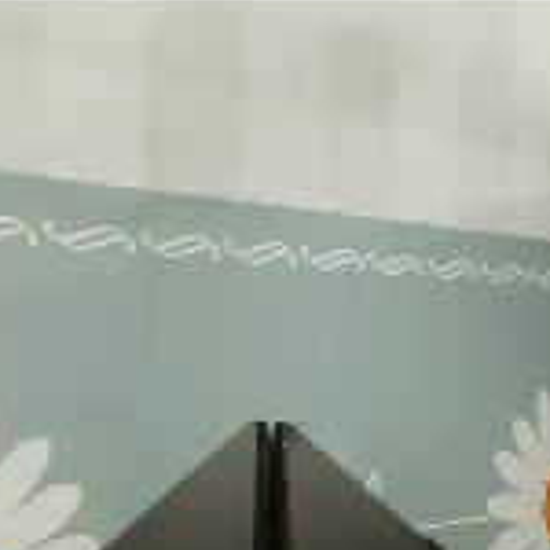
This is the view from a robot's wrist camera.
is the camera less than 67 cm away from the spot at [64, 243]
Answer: Yep.
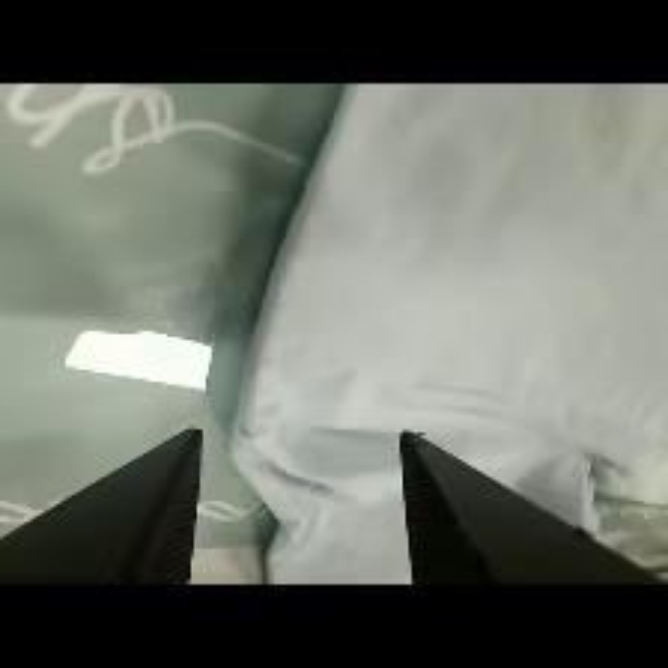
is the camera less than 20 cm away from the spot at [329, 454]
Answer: Nope.
